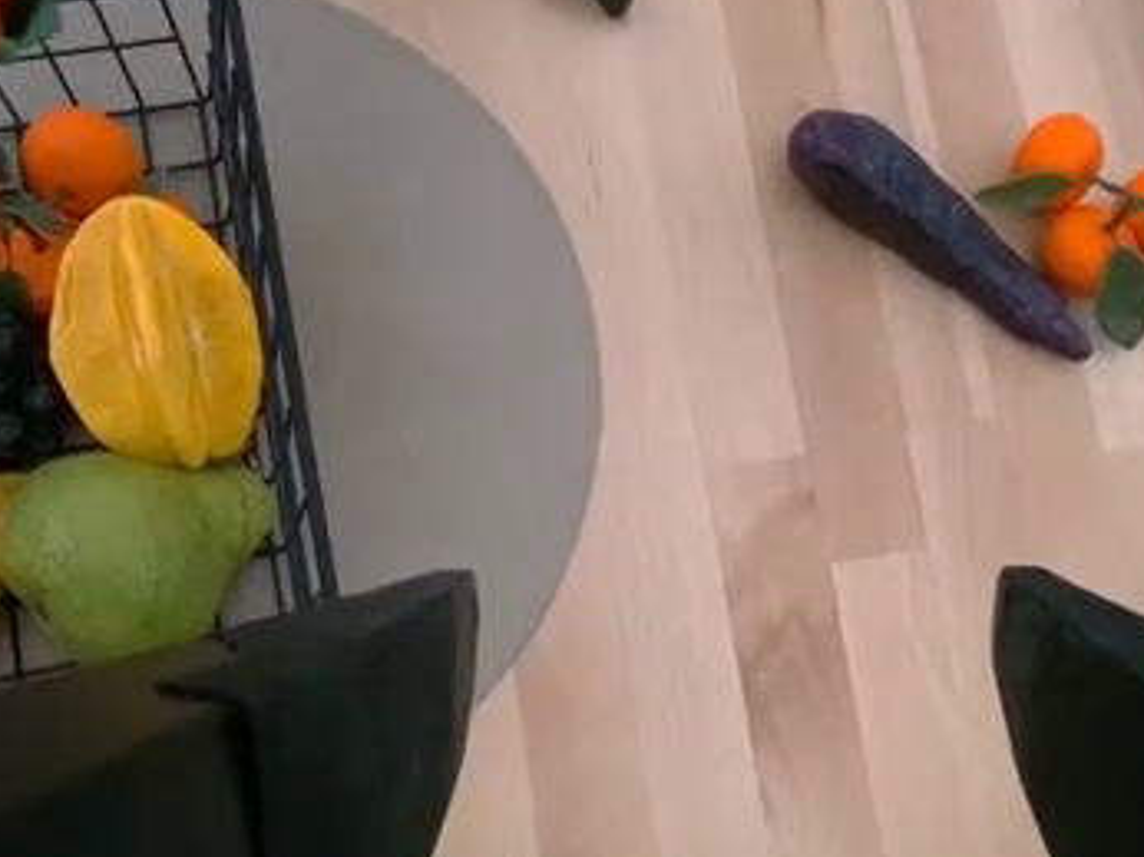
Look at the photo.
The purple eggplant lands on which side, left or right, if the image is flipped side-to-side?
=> left
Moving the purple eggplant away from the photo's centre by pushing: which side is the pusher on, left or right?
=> left
